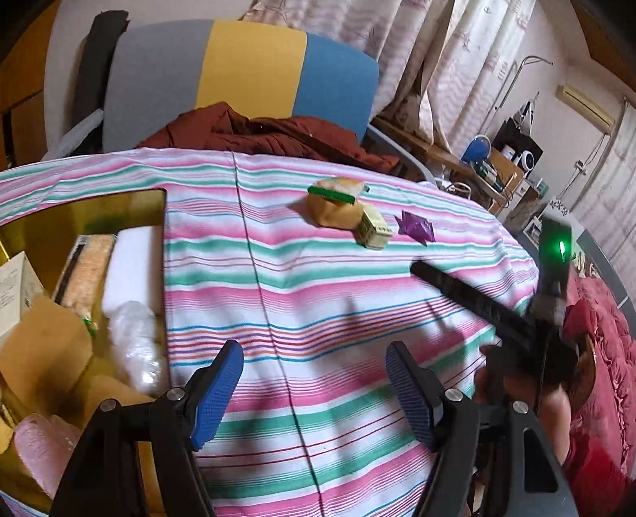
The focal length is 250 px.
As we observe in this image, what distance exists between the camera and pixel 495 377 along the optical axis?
14.3cm

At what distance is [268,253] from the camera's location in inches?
10.69

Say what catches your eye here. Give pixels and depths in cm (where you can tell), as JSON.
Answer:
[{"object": "clear plastic bag", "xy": [136, 342]}, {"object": "gold box", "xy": [87, 219]}, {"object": "white block", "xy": [134, 268], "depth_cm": 17.5}, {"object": "worktop", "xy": [320, 301], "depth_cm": 23.9}, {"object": "white carton", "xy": [9, 293]}, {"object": "long snack packet", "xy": [89, 272]}]

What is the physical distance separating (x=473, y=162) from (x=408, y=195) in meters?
1.723

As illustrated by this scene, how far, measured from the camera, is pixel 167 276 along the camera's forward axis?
20.4 centimetres

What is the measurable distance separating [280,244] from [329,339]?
0.414ft

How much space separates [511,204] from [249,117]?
236.1cm

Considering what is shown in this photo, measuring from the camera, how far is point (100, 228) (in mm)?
199

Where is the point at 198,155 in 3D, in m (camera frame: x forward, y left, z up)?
(0.370, 0.202, 0.180)

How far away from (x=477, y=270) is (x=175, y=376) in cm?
49.1

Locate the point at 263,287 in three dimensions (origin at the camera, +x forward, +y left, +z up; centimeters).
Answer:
(22.9, 5.1, -2.7)

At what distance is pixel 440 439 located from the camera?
5.6cm

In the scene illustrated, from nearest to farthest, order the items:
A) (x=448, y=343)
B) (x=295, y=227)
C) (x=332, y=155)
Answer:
1. (x=448, y=343)
2. (x=295, y=227)
3. (x=332, y=155)

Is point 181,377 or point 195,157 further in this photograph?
point 195,157

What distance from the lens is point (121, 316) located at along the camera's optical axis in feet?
0.424

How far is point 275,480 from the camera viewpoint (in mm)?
115

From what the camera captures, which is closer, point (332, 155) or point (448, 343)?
point (448, 343)

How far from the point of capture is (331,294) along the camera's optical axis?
0.817ft
